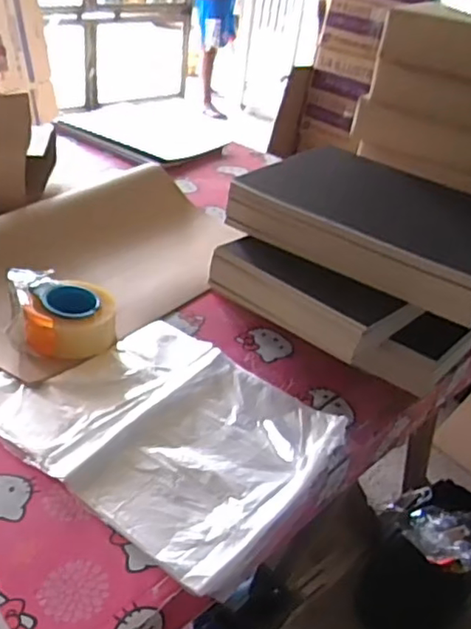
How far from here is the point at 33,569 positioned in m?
0.507

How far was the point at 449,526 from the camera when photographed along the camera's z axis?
4.206 feet

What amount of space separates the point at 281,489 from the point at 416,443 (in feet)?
2.954

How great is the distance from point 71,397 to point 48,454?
105 millimetres

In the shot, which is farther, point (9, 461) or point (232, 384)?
point (232, 384)

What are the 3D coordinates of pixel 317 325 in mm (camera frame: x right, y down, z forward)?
(102, 24, 795)

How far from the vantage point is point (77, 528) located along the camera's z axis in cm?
55.4

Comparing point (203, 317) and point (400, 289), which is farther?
point (203, 317)

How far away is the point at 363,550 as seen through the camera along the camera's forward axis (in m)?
1.327

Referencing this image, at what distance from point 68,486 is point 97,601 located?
0.460 feet

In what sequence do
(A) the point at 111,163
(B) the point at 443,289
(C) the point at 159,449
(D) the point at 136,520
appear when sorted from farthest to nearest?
1. (A) the point at 111,163
2. (B) the point at 443,289
3. (C) the point at 159,449
4. (D) the point at 136,520

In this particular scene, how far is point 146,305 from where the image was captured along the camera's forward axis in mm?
966

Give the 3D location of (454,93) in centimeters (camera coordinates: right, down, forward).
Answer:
(31.9, -31.1, 102.6)

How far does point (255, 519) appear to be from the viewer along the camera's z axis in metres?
0.591

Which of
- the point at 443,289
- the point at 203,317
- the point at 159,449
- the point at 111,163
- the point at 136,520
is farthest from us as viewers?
the point at 111,163

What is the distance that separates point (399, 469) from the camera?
1.779 metres

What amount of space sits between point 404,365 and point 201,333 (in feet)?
0.947

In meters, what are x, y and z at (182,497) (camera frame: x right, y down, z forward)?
(-0.058, 0.203, 0.607)

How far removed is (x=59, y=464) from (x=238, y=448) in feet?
0.705

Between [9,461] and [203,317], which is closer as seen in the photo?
[9,461]

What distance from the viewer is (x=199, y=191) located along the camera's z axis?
4.488 ft

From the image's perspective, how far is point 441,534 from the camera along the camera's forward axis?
1.259 meters

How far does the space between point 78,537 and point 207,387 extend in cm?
29.0
